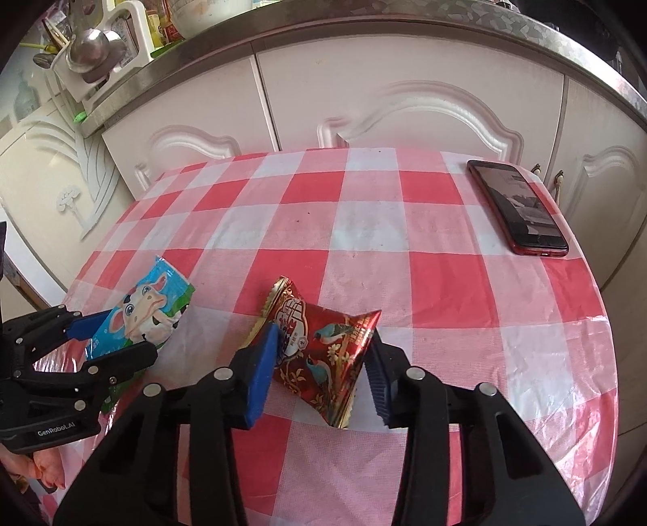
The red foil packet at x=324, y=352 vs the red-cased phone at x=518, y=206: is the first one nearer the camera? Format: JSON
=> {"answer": true}
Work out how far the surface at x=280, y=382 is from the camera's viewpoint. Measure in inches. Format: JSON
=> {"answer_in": 4.6}
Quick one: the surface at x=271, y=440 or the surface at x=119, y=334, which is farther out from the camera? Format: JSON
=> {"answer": "surface at x=119, y=334"}
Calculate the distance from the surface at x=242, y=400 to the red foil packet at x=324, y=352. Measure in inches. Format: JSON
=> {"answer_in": 1.6}
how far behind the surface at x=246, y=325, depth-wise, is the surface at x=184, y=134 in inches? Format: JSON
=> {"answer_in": 6.9}
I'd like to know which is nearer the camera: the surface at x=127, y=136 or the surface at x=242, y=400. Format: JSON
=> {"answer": "surface at x=242, y=400"}
